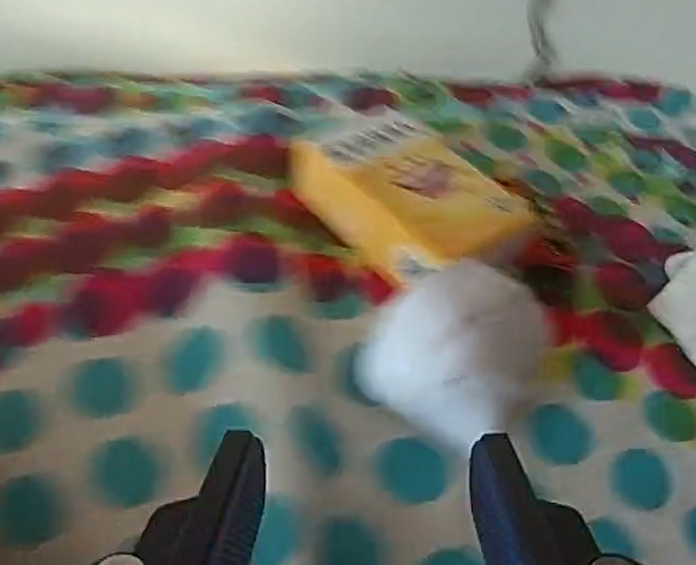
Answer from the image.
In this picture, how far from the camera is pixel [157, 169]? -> I'd say 11.0 in.
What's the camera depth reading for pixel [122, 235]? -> I'd say 9.9 in.
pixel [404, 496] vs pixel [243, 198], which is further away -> The farther one is pixel [243, 198].
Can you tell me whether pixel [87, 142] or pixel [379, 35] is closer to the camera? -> That's pixel [87, 142].
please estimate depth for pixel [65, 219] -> About 10.0 in from the camera.
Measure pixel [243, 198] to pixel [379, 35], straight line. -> Estimated: 5.5 in.
